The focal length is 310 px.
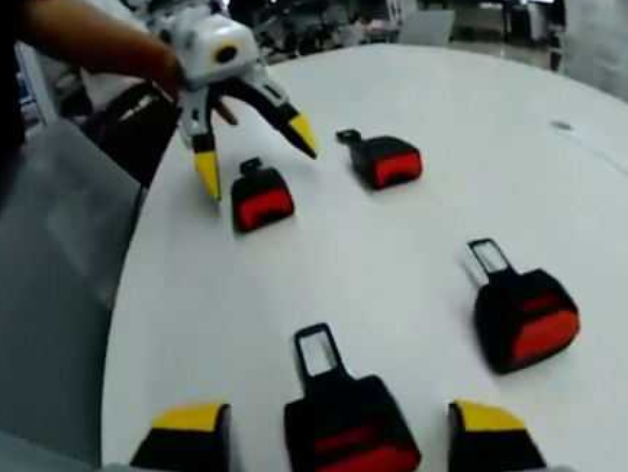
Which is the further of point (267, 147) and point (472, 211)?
point (267, 147)

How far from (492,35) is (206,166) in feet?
20.294

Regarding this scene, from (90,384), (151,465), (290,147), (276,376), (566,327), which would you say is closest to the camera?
(151,465)

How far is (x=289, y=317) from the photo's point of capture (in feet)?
0.592

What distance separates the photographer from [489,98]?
0.455 meters

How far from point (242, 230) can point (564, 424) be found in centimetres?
26.8

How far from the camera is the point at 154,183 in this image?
1.430 ft

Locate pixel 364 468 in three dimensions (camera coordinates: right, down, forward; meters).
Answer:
(0.017, 0.081, 0.084)

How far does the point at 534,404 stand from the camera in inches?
3.99

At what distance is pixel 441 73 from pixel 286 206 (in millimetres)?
665

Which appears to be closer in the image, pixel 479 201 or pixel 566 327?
pixel 566 327

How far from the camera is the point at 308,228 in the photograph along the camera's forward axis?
245mm

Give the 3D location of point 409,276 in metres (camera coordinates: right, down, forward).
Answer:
(0.060, 0.025, 0.184)

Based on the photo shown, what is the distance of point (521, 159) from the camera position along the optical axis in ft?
0.883

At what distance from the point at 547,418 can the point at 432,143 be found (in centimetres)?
30.4

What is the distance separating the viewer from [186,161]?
0.468 meters

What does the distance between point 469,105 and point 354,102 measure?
0.202 metres

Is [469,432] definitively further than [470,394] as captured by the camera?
No

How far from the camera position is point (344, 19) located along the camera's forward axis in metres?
4.959

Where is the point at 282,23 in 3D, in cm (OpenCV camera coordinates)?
(-67.3, -427.6, 503.0)

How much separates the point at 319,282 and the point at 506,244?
0.135 metres

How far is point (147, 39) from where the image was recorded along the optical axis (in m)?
0.280

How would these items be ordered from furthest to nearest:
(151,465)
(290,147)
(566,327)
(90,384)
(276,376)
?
(290,147) → (90,384) → (276,376) → (566,327) → (151,465)
